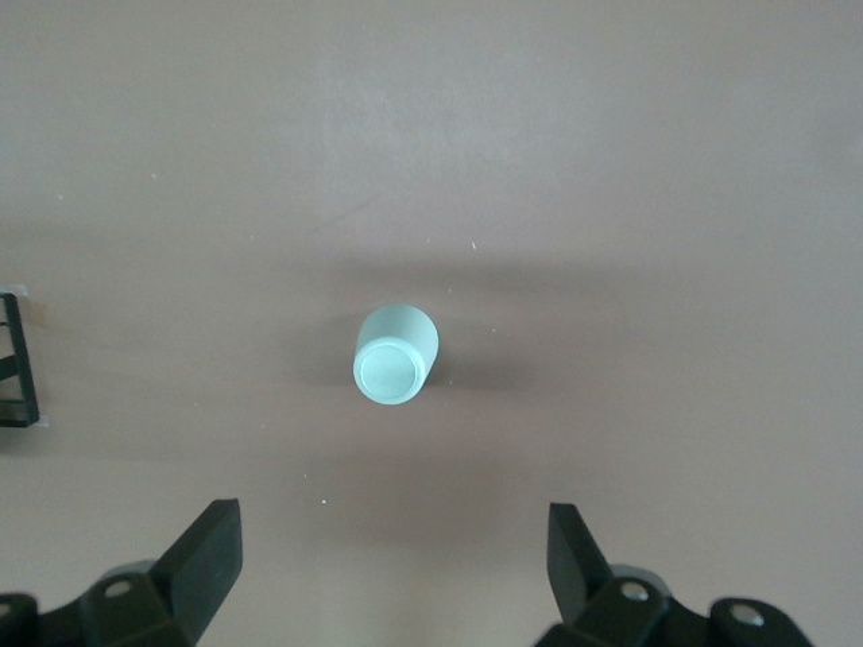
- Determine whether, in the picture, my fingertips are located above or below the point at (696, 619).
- The fingertips appear above the point at (696, 619) in the picture.
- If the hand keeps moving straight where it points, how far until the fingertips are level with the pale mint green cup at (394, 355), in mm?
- About 242 mm.
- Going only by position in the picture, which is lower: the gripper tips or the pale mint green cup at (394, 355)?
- The gripper tips are lower in the picture.
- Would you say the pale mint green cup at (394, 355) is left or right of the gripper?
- Hmm, left.
